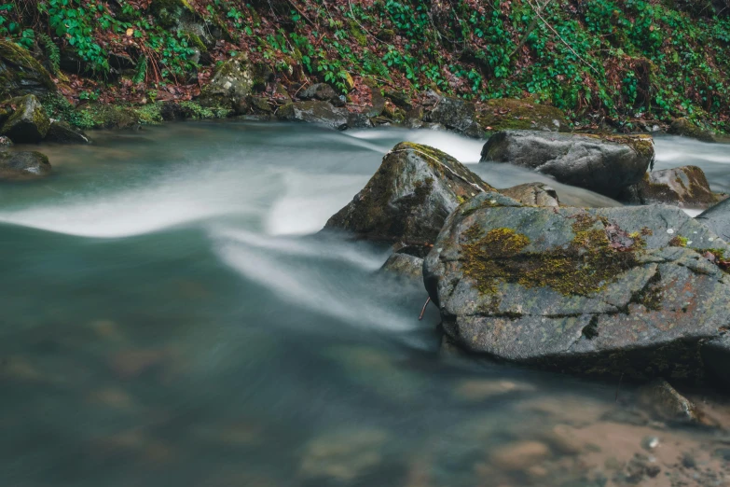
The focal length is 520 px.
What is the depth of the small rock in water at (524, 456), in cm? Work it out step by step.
Edges: (490, 459), (549, 449)
Physical size ≈ 26.6 cm
Apparent size = √((549 - 490)² + (459 - 449)²) = 60 px
Depth = focal length · physical size / apparent size = 520 · 26.6 / 60 = 230.5 cm
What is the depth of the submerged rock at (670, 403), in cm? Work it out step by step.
Edges: (642, 386), (695, 420)
Physical size ≈ 30.8 cm
Apparent size = √((695 - 642)² + (420 - 386)²) = 63 px
Depth = focal length · physical size / apparent size = 520 · 30.8 / 63 = 254.2 cm
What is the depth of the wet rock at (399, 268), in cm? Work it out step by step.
Edges: (381, 266), (422, 278)
Physical size ≈ 34.1 cm
Apparent size = √((422 - 381)² + (278 - 266)²) = 43 px
Depth = focal length · physical size / apparent size = 520 · 34.1 / 43 = 412.4 cm
